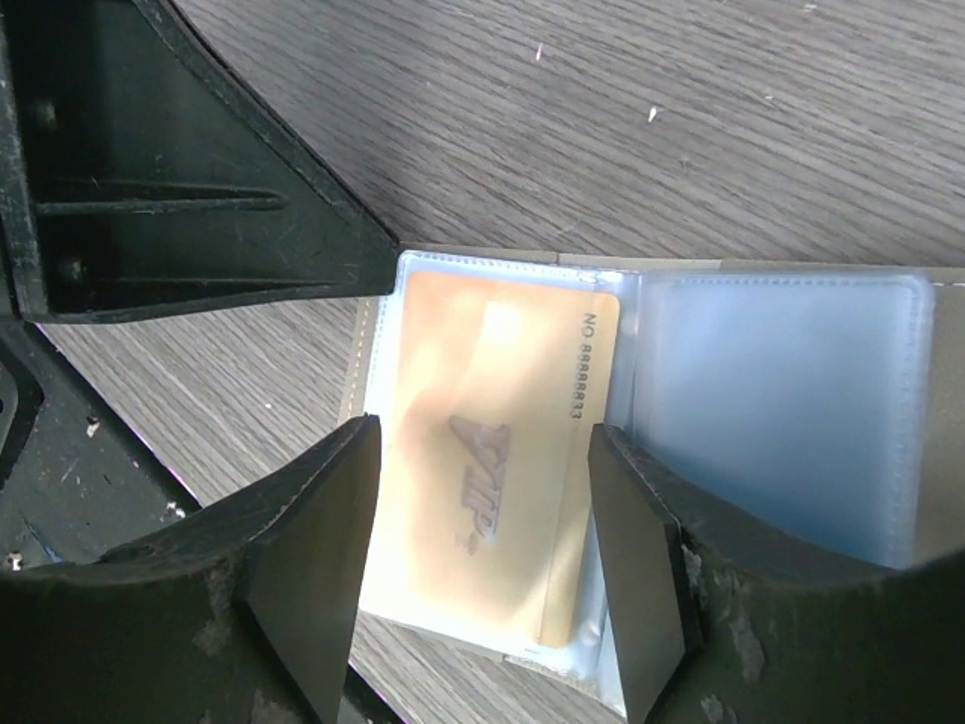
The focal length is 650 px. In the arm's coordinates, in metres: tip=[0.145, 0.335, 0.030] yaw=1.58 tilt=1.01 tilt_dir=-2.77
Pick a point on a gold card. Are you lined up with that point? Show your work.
Gold card: pixel (477, 546)
Where the gripper would land if lowered straight down: (494, 435)
Error right in the image ≈ -0.005 m
Error up in the image ≈ -0.027 m
Image right, in the arm's axes = (cos(yaw), sin(yaw)) = (cos(1.58), sin(1.58)) = (-0.009, 1.000)
Image up, in the arm's axes = (-sin(yaw), cos(yaw)) = (-1.000, -0.009)
Move = error right × image right + error up × image up = -0.005 × (-0.009, 1.000) + (-0.027) × (-1.000, -0.009) = (0.027, -0.005) m
Target = tip + move = (0.145, 0.335) + (0.027, -0.005) = (0.172, 0.330) m
Distance to move = √(0.027² + (-0.005)²) = 0.027 m
Lined up (within 0.02 m)? 0.027 ≥ 0.02, so no
